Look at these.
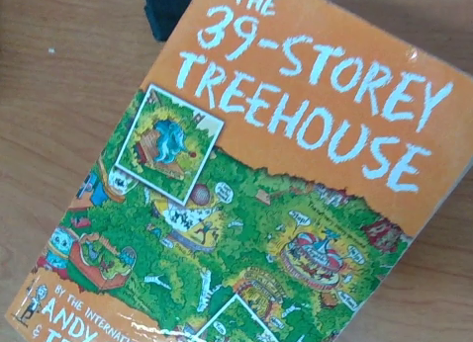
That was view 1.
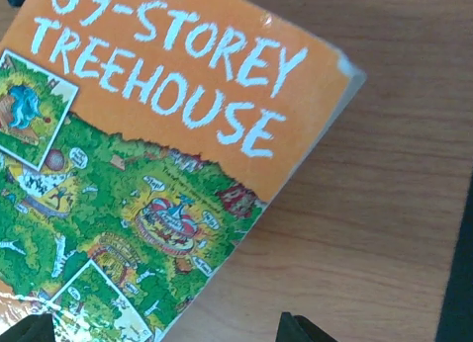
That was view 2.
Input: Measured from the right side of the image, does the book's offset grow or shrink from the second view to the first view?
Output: shrink
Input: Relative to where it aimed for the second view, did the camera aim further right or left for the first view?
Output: left
